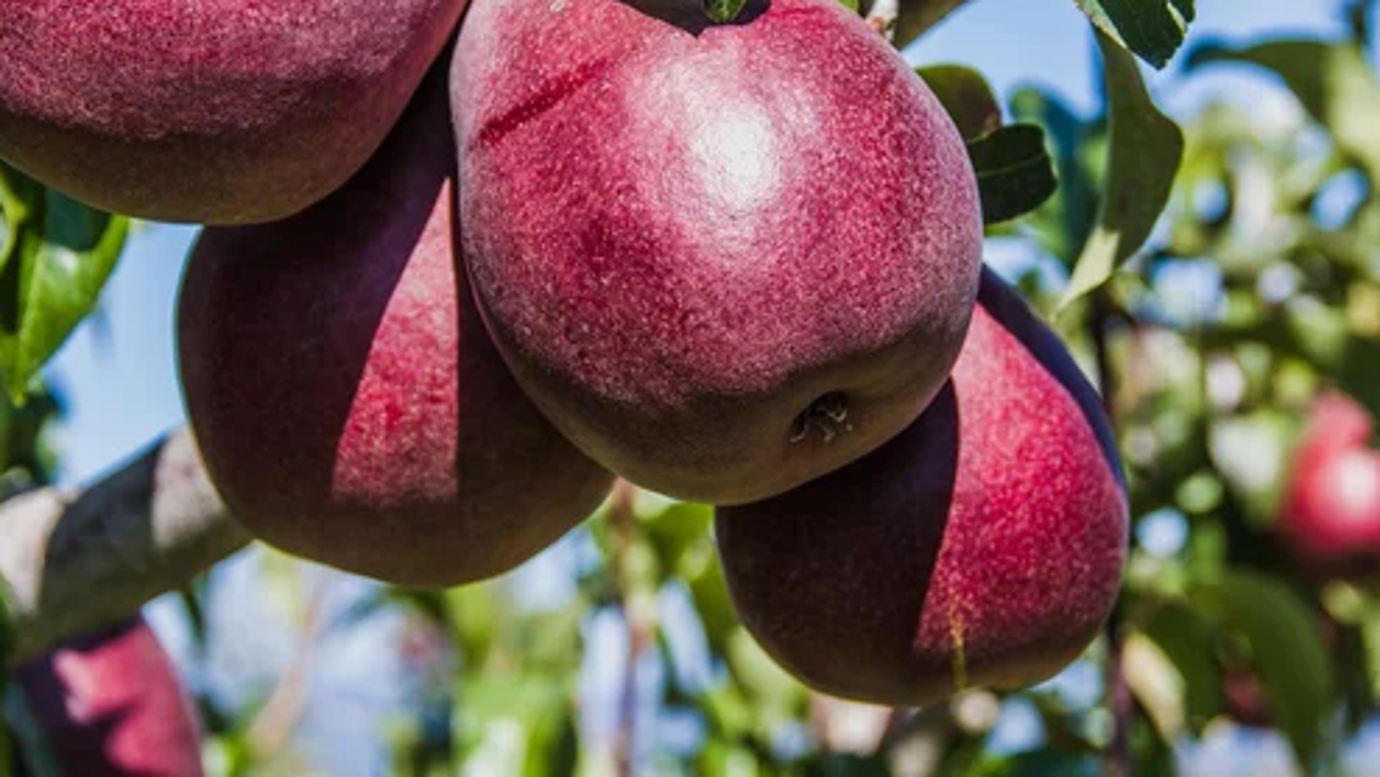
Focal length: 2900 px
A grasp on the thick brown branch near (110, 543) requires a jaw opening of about 0.9 inches.
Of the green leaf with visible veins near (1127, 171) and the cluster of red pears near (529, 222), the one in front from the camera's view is the cluster of red pears.
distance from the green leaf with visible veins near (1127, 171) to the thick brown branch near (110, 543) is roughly 7.8 inches
